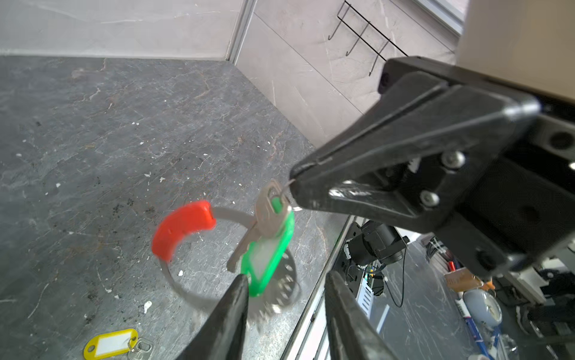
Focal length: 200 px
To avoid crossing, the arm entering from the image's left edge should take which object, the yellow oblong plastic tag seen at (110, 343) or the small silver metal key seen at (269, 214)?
The yellow oblong plastic tag
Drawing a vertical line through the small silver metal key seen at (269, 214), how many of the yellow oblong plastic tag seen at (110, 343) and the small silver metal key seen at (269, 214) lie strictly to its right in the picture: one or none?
None
